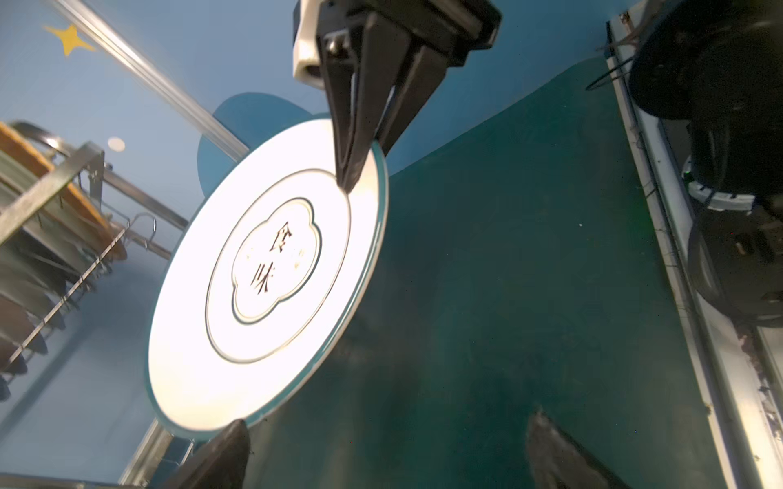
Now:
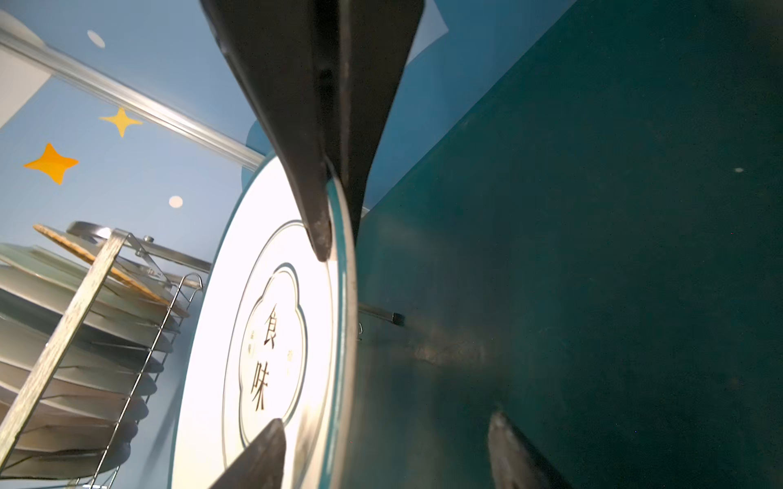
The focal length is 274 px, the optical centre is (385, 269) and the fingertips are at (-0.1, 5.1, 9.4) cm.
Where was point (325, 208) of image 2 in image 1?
[366, 156]
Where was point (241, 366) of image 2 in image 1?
[235, 270]
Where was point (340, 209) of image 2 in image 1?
[382, 161]
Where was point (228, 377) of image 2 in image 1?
[215, 281]
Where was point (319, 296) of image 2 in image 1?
[337, 219]
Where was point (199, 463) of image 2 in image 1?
[172, 351]
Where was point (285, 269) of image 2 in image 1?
[298, 201]
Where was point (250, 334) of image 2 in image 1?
[249, 247]
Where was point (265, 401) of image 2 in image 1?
[270, 286]
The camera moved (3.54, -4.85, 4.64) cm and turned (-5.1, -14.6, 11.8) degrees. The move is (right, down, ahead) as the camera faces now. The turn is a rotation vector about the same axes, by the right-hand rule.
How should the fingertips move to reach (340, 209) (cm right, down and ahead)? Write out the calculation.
Match in image 1: (382, 161)
Lens distortion: small
Without the rotation = (382, 161) rotated by (5.1, 14.6, -11.8) degrees = (428, 125)
Parallax in x = 428 - 340 = 88 px
Pixels from centre = 428 - 385 = 43 px
Depth = (focal length · move right - pixels from centre · move ahead) / parallax = (274 · 3.54 - 43 · 4.64) / 88 = (969.96 - 199.52) / 88 = 770.44 / 88 = 8.8 cm
Right of the camera = (x - centre x) · depth / focal length = (340 - 385) · 8.8 / 274 = -1.4 cm
Down from the camera = (y - centre y) · depth / focal length = (209 - 269) · 8.8 / 274 = -1.9 cm
From the fingertips = (right, down, depth) - fingertips = (-1.4, -1.9, 8.8) - (-0.1, 5.1, 9.4) = (-1.3, -7.0, -0.6) cm
Is that point where the fingertips would close? no
